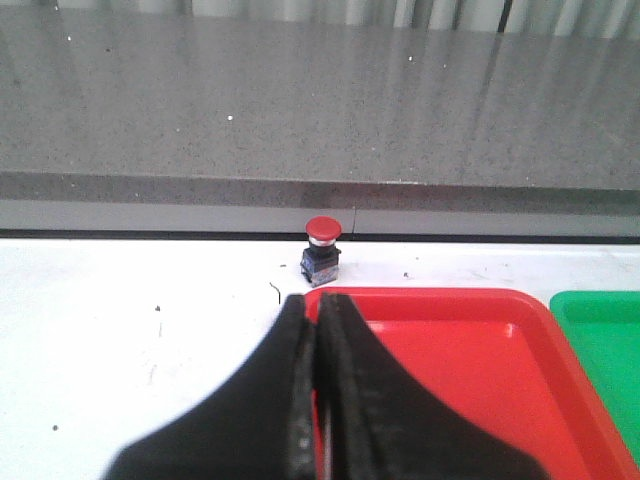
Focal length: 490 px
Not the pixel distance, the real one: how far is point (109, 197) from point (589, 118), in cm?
Roughly 68.2 cm in a straight line.
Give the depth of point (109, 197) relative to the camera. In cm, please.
Point (109, 197) sits about 57.5 cm away.
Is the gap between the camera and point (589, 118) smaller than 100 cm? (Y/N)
Y
